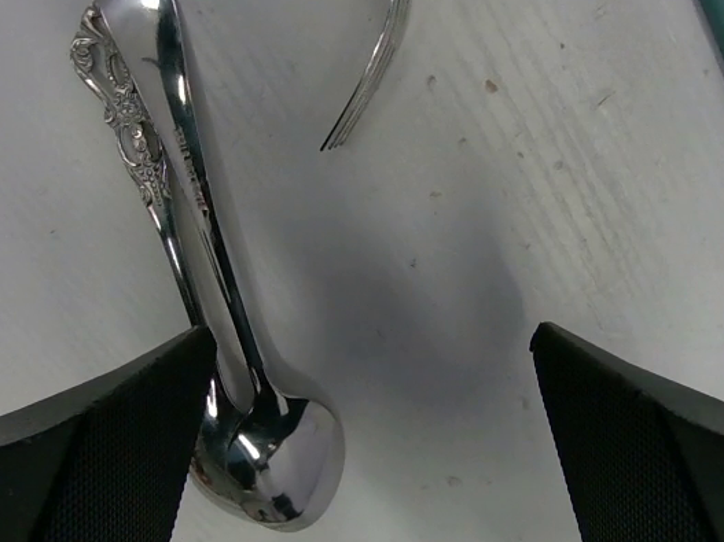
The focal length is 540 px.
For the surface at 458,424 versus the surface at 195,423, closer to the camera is the surface at 195,423.
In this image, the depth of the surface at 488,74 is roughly 14 centimeters.
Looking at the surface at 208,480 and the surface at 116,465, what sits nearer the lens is the surface at 116,465.
